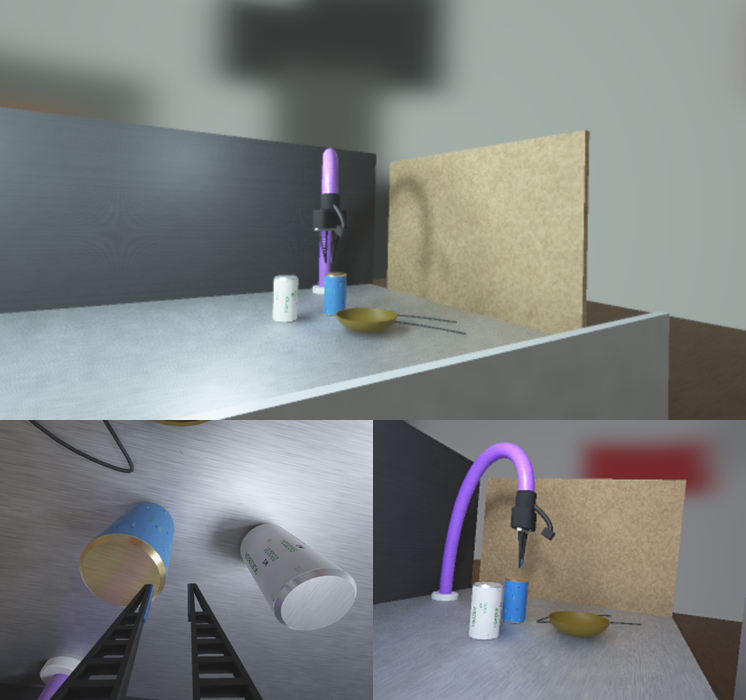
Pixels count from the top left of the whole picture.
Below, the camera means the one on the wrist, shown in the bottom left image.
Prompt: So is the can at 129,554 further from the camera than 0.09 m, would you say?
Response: yes

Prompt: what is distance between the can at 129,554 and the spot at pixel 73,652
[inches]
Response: That's roughly 13.8 in.

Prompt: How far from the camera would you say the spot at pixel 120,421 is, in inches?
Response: I'd say 7.7 in.

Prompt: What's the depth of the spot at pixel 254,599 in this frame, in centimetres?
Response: It's about 30.6 cm away.

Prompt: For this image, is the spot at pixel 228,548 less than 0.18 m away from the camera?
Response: no

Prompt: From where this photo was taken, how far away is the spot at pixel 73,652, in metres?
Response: About 0.368 m from the camera.

